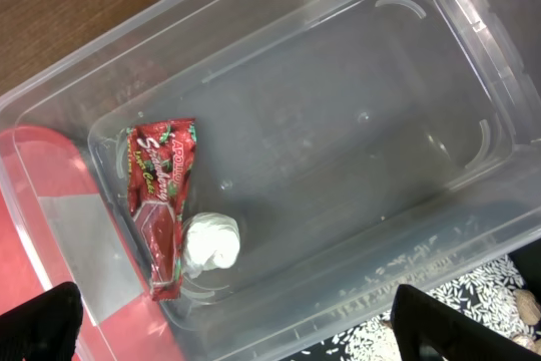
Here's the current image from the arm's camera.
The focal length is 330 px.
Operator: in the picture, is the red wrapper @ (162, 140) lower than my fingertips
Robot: No.
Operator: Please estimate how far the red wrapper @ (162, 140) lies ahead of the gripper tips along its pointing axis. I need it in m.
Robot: About 0.177 meters along the axis.
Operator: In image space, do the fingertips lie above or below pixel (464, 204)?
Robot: In the picture, the fingertips are below pixel (464, 204).
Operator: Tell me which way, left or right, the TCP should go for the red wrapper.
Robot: Pretty sure it's left.
